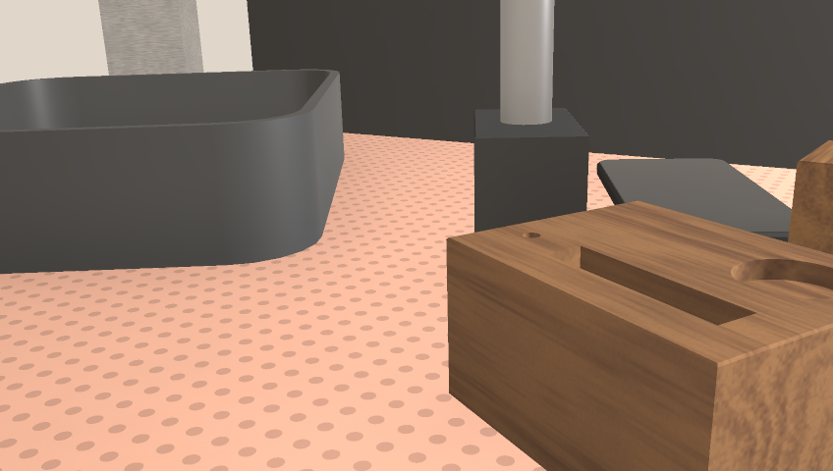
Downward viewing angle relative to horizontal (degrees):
17°
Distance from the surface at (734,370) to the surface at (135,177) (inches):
10 in
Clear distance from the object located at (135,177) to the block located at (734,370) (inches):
6 in
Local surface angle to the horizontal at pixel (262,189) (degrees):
90°
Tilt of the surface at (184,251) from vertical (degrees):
0°
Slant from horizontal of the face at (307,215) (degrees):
90°
